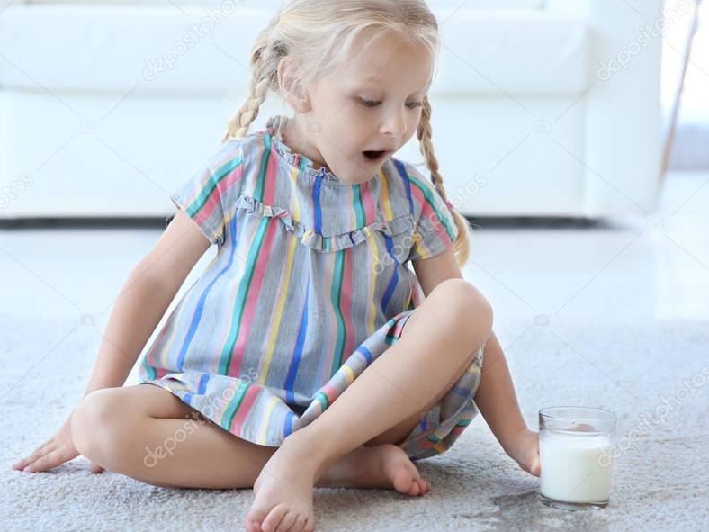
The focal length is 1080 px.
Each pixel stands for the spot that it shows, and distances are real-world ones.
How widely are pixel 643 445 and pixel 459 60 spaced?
4.92ft

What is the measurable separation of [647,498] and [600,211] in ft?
5.47

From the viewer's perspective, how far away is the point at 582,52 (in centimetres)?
237

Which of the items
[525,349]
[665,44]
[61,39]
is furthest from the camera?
[665,44]

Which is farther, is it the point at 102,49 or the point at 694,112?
the point at 694,112

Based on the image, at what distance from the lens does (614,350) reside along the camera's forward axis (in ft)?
4.52

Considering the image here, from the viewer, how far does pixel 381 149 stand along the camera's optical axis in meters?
0.93

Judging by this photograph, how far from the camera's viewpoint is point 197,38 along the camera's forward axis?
7.61 ft

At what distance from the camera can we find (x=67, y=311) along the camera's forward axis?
5.22 ft

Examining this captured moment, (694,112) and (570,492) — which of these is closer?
(570,492)

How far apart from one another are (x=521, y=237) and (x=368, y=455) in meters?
1.63

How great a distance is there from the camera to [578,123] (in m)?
2.42

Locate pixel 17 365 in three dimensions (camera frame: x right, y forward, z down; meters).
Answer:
(-0.40, 1.29, 0.12)

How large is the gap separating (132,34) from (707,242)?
1.34 metres

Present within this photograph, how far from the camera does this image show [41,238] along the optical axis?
7.79ft

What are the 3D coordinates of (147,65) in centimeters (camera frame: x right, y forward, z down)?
(-44, 233, -43)

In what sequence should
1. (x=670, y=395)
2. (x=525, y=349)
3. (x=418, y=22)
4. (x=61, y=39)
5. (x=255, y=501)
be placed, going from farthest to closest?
(x=61, y=39) → (x=525, y=349) → (x=670, y=395) → (x=418, y=22) → (x=255, y=501)

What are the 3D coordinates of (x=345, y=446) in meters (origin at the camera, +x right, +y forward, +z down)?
(-0.01, 0.86, 0.14)

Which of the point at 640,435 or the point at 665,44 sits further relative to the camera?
the point at 665,44

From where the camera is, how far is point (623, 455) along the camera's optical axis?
38.1 inches

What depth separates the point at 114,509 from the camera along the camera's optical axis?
83cm

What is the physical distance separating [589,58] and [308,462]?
5.82ft
